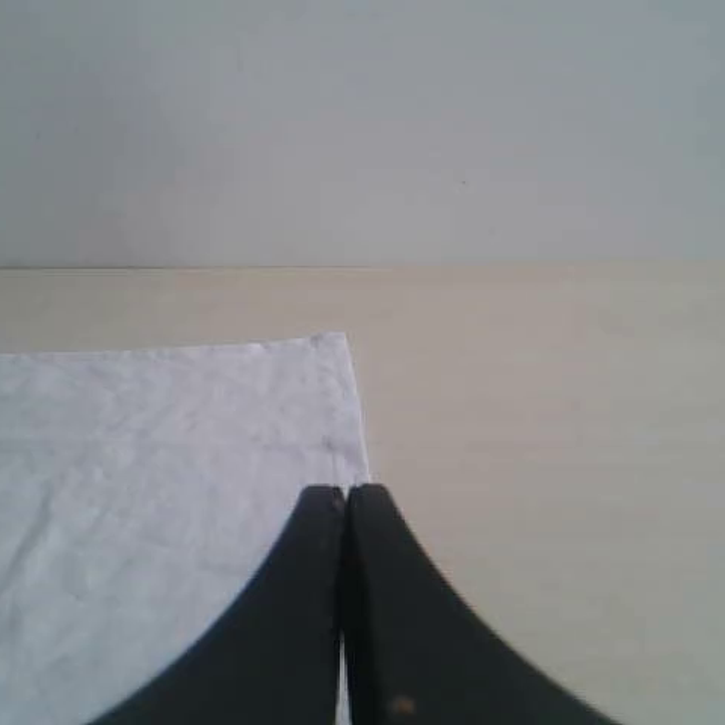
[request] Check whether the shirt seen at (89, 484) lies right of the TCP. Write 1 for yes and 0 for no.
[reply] 0
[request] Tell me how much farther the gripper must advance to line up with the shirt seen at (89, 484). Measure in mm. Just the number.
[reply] 254
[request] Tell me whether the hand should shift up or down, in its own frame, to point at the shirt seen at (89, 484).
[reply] down
